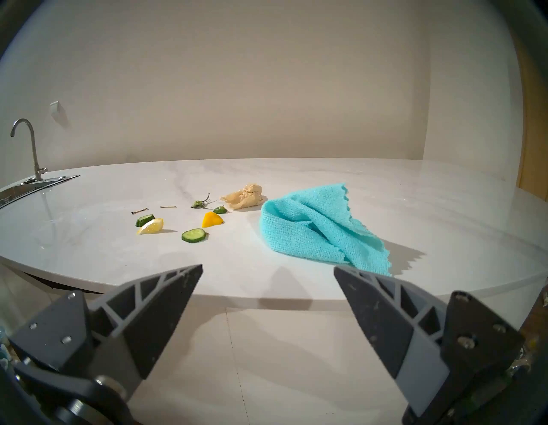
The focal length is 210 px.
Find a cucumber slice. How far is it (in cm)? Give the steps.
Pixel: (195, 235)
Edge pixels: (181, 239), (206, 232)
Size in the image = √((206 - 181)² + (239 - 232)²) = 26 px
Physical size ≈ 2.9 cm
Depth = focal length × physical size / size in the image = 210 × 2.9 / 26 = 23.4 cm
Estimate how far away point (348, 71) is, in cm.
96.2
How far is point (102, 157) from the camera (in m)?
1.10
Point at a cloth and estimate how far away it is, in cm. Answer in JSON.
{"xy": [309, 223], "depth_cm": 21.5}
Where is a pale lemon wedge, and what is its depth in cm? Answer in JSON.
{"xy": [155, 225], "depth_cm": 26.0}
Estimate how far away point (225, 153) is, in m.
1.11
